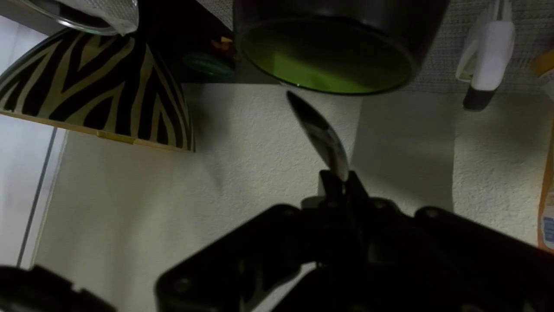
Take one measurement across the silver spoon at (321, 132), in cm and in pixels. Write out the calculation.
Actual size ≈ 1.3 cm
Opposite edges: (310, 140), (331, 127)
Size in pixels = √((331 - 310)² + (140 - 127)²) = 25 px
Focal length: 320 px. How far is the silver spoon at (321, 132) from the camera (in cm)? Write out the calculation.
Distance from the camera = focal length × actual size / size in pixels = 320 × 1.3 / 25 = 16.6 cm
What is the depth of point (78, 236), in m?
0.848
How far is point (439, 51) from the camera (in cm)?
34.1
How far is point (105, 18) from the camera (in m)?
0.276
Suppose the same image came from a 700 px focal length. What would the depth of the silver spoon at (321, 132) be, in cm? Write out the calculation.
Distance from the camera = focal length × actual size / size in pixels = 700 × 1.3 / 25 = 36.4 cm
